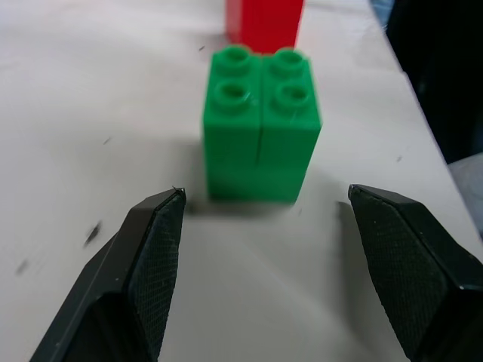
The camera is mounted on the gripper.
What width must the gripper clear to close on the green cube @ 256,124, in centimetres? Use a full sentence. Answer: The real width of the green cube @ 256,124 is roughly 3.1 centimetres.
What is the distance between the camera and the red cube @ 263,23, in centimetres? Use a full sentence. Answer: The depth of the red cube @ 263,23 is 13.3 centimetres.
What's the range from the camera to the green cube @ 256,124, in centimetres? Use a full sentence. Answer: The camera sees the green cube @ 256,124 at a depth of 7.7 centimetres.
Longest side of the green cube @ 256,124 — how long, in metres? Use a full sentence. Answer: From one end to the other, the green cube @ 256,124 is roughly 0.047 metres.
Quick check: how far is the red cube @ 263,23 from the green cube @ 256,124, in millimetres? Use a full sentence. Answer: The distance of the red cube @ 263,23 from the green cube @ 256,124 is about 80 millimetres.
